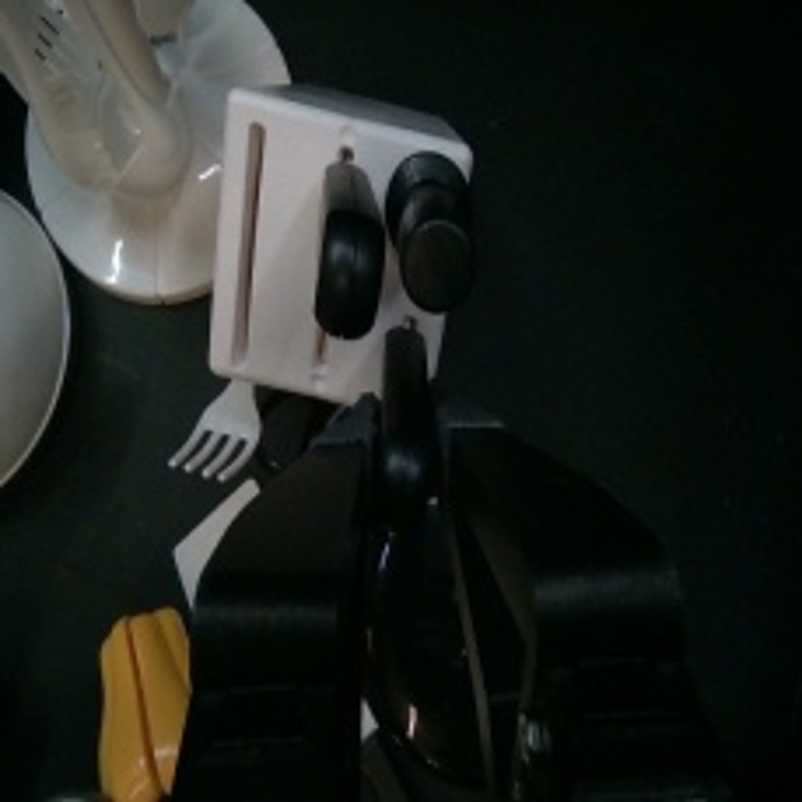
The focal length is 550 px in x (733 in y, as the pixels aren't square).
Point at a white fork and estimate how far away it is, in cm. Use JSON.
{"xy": [225, 439], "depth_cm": 18.4}
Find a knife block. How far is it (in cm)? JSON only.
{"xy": [288, 152], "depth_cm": 14.6}
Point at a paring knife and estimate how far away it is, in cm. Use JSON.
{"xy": [397, 425], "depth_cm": 12.0}
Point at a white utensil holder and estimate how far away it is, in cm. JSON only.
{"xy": [124, 250], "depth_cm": 25.9}
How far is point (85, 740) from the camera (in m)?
0.240
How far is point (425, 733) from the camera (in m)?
0.237
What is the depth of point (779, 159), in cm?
28.3
